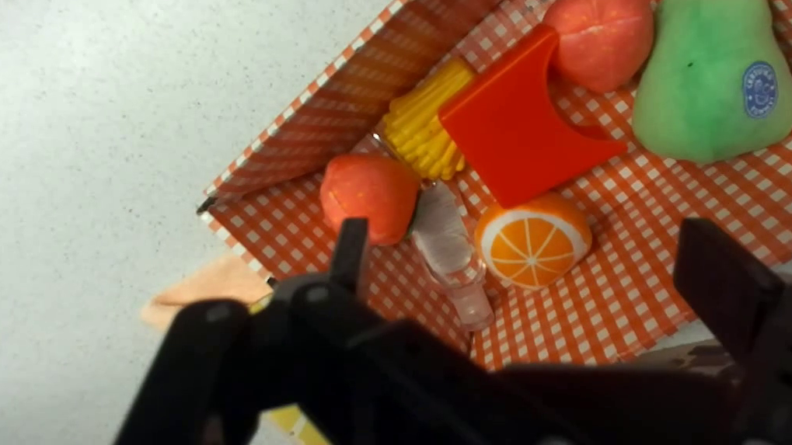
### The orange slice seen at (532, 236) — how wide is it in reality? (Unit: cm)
5.8 centimetres

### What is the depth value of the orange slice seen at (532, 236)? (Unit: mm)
292 millimetres

